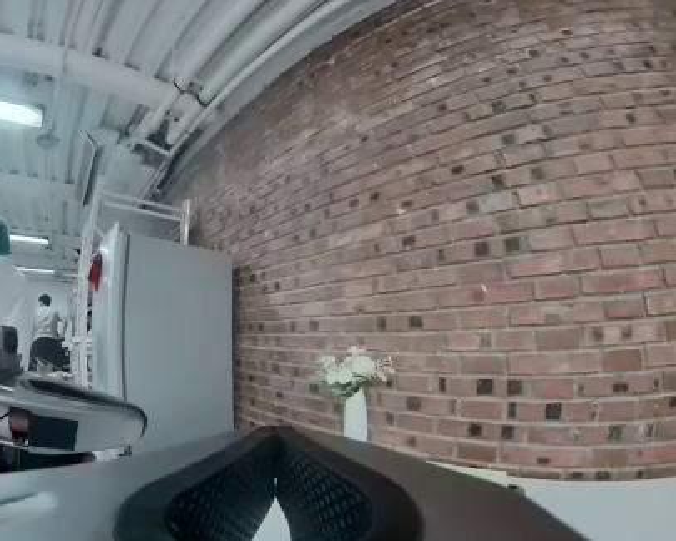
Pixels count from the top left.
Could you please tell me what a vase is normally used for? A vase is normally used for holding and displaying flowers.
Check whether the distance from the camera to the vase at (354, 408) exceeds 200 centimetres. No
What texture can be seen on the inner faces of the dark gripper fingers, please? A mesh-like grid of small bumps or holes
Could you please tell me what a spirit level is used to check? It is used to check whether a surface is perfectly horizontal or vertical.
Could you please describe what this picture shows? A gripper's dark fingers are in the foreground of an indoor space, with a brick wall, a white vase of pale flowers, a tall light-coloured cabinet or fridge and a person in the background.
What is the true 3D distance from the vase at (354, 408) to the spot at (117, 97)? 254.1 centimetres
